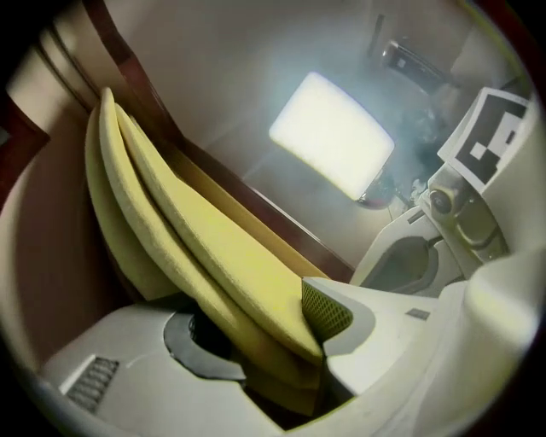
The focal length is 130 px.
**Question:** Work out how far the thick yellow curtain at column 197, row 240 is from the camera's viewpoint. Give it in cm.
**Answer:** 6.2 cm

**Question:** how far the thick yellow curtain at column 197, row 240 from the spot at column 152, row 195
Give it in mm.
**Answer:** 44 mm

